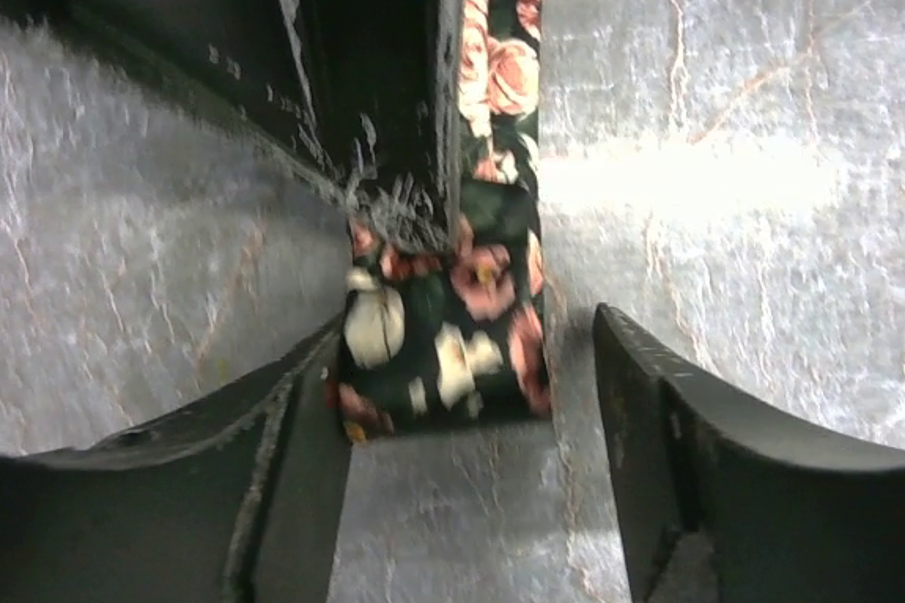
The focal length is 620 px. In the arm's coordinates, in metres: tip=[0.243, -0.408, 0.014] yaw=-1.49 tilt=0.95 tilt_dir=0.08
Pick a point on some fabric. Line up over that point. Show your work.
Fabric: at (441, 331)
Spot straight below the gripper: (480, 323)
Gap right in the image ≈ -0.007 m
Gap up in the image ≈ 0.000 m
Image right, in the arm's axes = (cos(yaw), sin(yaw)) = (cos(-1.49), sin(-1.49)) = (0.081, -0.997)
Image up, in the arm's axes = (-sin(yaw), cos(yaw)) = (0.997, 0.081)
Move = gap right × image right + gap up × image up = -0.007 × (0.081, -0.997) + 0.000 × (0.997, 0.081) = (-0.001, 0.007) m
New position = tip + move = (0.243, -0.408) + (-0.001, 0.007) = (0.242, -0.401) m
Length of the move = √((-0.001)² + 0.007²) = 0.007 m
Lined up already (within 0.02 m)? 0.007 < 0.02, so yes
